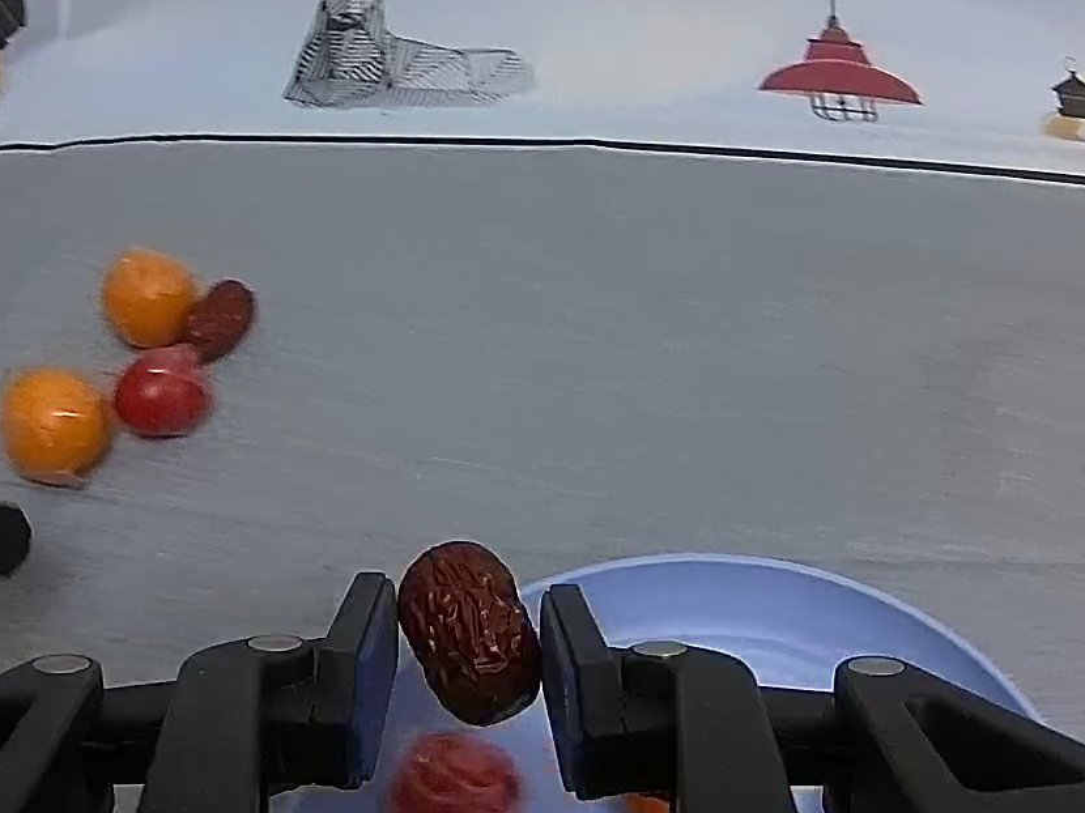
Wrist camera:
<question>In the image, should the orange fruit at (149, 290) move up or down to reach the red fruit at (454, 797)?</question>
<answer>Down</answer>
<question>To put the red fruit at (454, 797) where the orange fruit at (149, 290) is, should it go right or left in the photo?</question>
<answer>Left</answer>
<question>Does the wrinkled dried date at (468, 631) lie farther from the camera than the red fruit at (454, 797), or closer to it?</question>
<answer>Closer</answer>
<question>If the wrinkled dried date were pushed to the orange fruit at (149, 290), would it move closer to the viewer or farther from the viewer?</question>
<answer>Farther</answer>
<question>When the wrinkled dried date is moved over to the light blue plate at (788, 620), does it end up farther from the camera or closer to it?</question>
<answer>Farther</answer>
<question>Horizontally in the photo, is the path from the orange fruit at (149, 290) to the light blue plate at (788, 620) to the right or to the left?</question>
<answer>Right</answer>
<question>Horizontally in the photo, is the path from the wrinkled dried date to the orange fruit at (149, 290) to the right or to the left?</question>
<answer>Left</answer>
